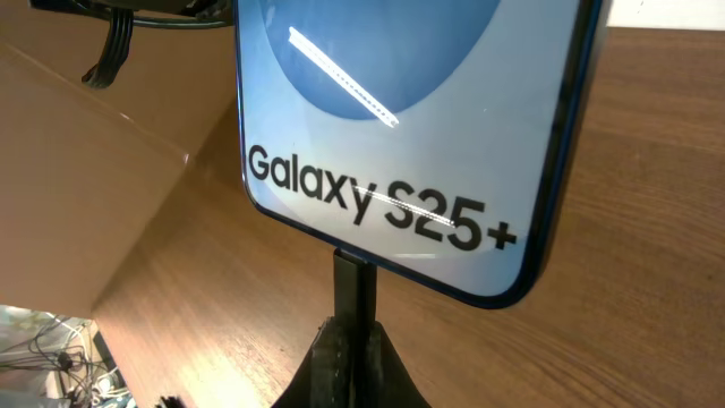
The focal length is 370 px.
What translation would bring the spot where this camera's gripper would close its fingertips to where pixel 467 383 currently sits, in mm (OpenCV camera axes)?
(111, 151, 280)

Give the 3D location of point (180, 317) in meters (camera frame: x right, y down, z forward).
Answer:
(-0.304, 0.196, 0.623)

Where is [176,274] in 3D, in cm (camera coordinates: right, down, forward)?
(-33.8, 13.3, 67.5)

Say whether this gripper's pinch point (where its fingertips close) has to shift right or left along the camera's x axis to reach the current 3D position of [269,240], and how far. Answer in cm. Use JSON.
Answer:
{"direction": "left", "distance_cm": 14.7}

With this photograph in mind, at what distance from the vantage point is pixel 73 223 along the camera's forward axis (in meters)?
0.692

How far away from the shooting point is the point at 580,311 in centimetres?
35.5

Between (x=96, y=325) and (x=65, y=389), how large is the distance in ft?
5.452

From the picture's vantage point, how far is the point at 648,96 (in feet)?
1.341

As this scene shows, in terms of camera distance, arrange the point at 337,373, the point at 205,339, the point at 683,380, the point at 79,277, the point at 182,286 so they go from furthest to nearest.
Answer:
the point at 79,277 → the point at 182,286 → the point at 205,339 → the point at 683,380 → the point at 337,373

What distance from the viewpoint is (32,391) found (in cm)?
183.4

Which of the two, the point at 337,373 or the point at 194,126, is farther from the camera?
the point at 194,126

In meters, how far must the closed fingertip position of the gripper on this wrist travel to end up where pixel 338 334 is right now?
0.015

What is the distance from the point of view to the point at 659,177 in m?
0.370

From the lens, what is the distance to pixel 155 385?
0.584m

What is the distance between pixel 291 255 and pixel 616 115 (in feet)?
1.512

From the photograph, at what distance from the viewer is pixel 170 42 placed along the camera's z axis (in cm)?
70.9

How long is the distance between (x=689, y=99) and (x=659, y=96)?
0.025 m

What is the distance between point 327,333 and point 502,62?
0.208ft

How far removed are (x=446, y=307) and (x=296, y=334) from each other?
0.690ft

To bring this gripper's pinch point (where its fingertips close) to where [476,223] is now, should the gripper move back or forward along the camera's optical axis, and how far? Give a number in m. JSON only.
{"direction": "back", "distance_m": 0.037}

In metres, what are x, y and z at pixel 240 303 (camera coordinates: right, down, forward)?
(-0.184, 0.156, 0.571)

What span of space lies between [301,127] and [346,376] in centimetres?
5.2

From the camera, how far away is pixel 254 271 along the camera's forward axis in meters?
0.585

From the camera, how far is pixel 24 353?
5.791 ft

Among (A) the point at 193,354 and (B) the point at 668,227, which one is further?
(A) the point at 193,354

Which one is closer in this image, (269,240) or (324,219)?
(324,219)

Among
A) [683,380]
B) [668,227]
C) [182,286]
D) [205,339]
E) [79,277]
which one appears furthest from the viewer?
[79,277]
